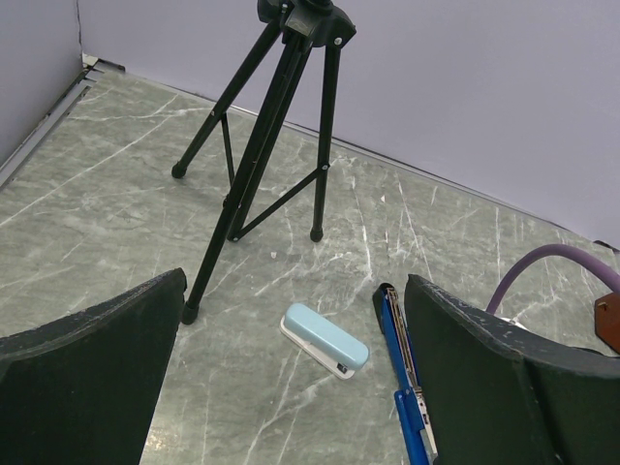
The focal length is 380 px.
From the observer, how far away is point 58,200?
45.2 cm

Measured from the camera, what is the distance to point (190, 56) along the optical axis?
2.037ft

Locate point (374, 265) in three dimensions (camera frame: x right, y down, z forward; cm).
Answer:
(9.9, 4.6, 57.0)

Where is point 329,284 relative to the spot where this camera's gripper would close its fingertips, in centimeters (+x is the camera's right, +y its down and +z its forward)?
(3.5, 5.0, 37.2)

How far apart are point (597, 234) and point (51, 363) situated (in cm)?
106.6

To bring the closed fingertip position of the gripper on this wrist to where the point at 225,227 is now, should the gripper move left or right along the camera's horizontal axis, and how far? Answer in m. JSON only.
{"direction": "left", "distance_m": 0.072}

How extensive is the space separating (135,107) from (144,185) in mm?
162

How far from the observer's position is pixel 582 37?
22.05 inches

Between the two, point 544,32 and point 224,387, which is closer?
point 224,387

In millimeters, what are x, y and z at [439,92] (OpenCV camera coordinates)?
(225, -245, 649)

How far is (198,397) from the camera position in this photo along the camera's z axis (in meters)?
0.38

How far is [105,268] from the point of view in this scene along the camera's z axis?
423 millimetres

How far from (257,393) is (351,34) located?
1.165 ft

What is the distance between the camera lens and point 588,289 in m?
0.73

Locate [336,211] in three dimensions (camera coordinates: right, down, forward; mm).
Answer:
(45, -37, 609)

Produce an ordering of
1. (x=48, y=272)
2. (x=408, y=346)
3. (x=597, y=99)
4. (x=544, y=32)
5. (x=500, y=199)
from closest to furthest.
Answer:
(x=48, y=272), (x=408, y=346), (x=544, y=32), (x=597, y=99), (x=500, y=199)

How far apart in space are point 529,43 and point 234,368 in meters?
0.63

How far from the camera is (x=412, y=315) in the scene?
13.5 centimetres

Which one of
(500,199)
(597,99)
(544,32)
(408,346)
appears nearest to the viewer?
(408,346)

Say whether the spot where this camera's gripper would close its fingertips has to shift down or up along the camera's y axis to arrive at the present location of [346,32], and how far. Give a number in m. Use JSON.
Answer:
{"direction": "up", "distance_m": 0.174}

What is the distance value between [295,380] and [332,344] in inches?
2.36

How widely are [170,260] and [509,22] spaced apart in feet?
1.92

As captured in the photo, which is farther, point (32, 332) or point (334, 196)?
point (334, 196)

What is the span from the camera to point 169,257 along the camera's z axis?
0.46 meters

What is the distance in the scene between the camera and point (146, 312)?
11.4 cm

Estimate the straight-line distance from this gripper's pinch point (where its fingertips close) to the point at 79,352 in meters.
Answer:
0.08

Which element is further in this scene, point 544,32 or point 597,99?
point 597,99
